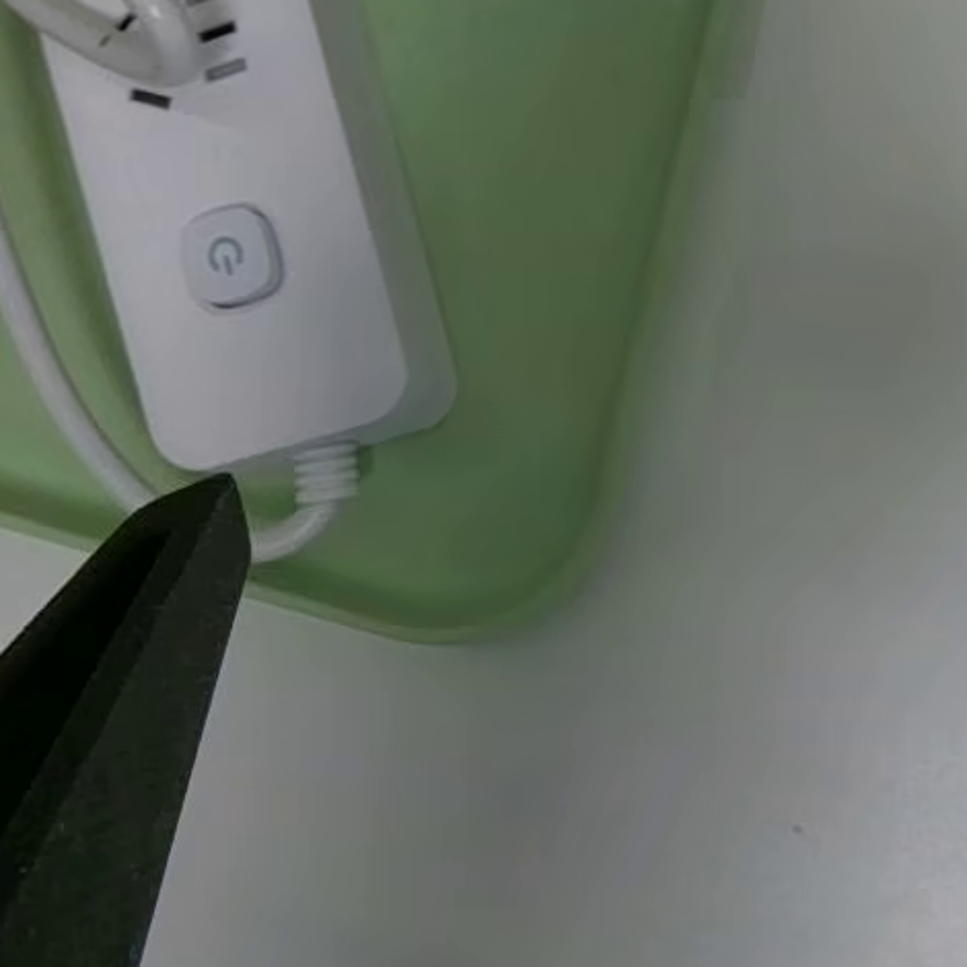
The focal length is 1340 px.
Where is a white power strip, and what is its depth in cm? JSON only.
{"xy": [235, 161], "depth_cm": 22.4}
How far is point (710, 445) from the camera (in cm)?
24.8
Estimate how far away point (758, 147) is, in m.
0.241
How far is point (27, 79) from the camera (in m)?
0.261
